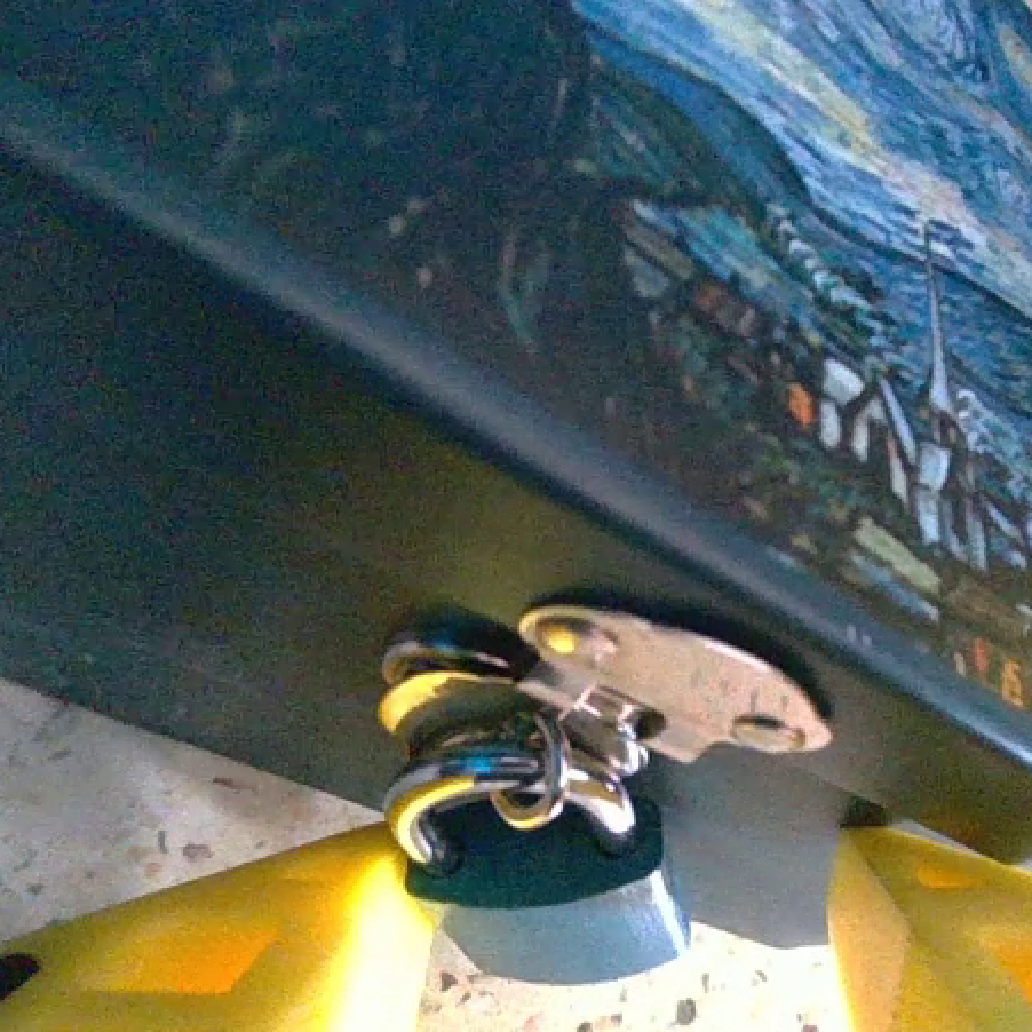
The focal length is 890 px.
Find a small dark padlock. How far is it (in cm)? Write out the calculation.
Position in the image: (543, 907)
Endpoints: (415, 896), (671, 889)
Span in pixels = √((671 − 415)² + (896 − 889)²) = 256 px
Physical span ≈ 2.4 cm
Distance = focal length × physical span / span in pixels = 890 × 2.4 / 256 = 8.3 cm
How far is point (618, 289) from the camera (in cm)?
5.3
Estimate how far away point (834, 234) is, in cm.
7.1
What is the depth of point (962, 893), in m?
0.074
